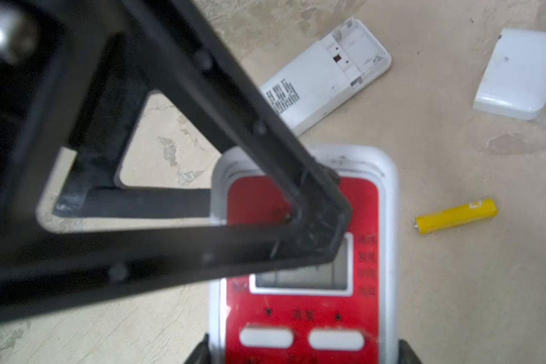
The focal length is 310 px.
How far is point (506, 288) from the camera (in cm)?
16.5
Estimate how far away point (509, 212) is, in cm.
17.6
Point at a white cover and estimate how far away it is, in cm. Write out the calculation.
Location: (519, 72)
Edges: (504, 115), (535, 31)
Span in pixels = √((535 − 504)² + (115 − 31)²) = 90 px
True span ≈ 5.4 cm
Distance from the camera = focal length × true span ÷ span in pixels = 310 × 5.4 ÷ 90 = 18.6 cm
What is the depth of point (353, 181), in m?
0.083
